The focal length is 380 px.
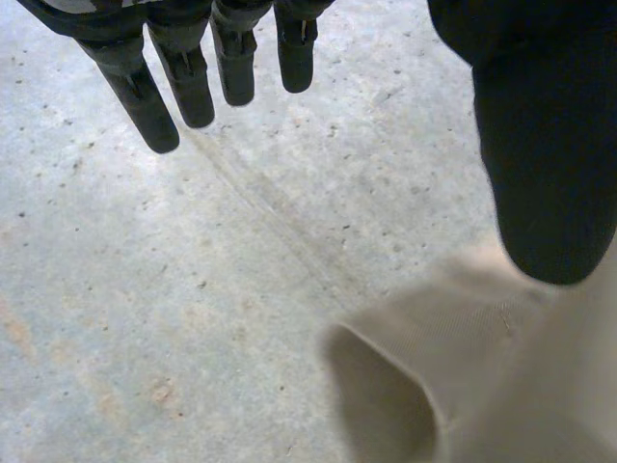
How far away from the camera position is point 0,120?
611 millimetres

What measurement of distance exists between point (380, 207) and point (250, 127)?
253 millimetres

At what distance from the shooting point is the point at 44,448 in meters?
0.429

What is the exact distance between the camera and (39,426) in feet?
1.434

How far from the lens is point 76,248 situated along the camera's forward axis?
52.8cm

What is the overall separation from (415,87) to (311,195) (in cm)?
30.0

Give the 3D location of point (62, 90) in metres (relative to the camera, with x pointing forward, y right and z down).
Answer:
(0.644, -0.424, -0.248)

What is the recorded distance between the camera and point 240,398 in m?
0.461

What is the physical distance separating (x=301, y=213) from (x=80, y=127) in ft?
1.283

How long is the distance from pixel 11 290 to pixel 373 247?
49.7 cm

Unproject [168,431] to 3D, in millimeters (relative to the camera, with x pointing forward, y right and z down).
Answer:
(442, -166, 232)

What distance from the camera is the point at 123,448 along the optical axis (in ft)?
1.420

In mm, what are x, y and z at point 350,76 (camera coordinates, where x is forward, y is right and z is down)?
(688, 75, -288)

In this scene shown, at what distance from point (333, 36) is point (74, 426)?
2.453 feet

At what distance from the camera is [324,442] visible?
0.447 meters

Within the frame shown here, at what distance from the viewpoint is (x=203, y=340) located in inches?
19.16

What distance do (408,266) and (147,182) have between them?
411 millimetres

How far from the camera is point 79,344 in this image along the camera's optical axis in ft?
1.562
